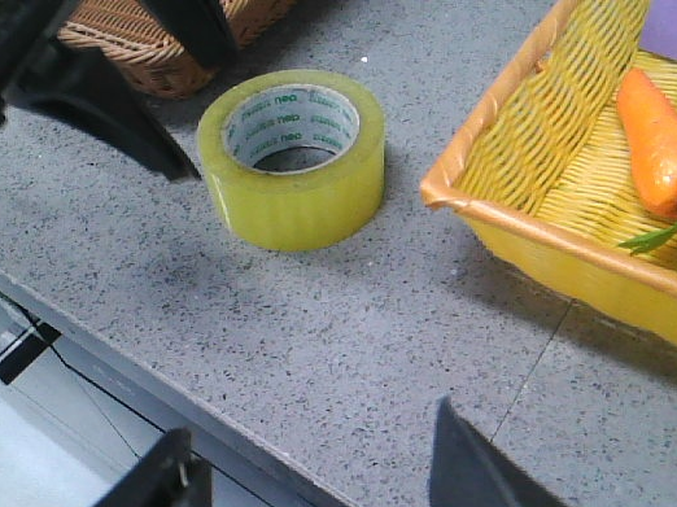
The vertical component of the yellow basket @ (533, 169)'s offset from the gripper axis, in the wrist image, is 0.012m up.
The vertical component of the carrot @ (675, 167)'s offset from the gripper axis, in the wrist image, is 0.018m up.
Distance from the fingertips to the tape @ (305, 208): 0.253m.
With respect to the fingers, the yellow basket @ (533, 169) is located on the right.
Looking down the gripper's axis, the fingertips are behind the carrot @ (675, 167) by 0.230m.
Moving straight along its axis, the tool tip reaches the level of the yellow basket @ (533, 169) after 0.262m.
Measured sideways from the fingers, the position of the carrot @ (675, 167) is 0.182m right.
